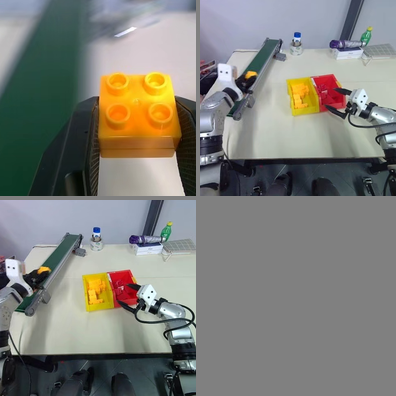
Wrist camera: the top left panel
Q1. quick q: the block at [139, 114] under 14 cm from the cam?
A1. yep

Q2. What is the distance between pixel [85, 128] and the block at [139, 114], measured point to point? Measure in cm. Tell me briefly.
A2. About 2.5 cm, straight-line.

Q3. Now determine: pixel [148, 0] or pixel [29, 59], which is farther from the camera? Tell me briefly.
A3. Probably pixel [148, 0].

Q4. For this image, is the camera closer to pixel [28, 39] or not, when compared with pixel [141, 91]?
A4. nope

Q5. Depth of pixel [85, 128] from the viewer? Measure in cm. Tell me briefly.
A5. Looks like 7.2 cm.

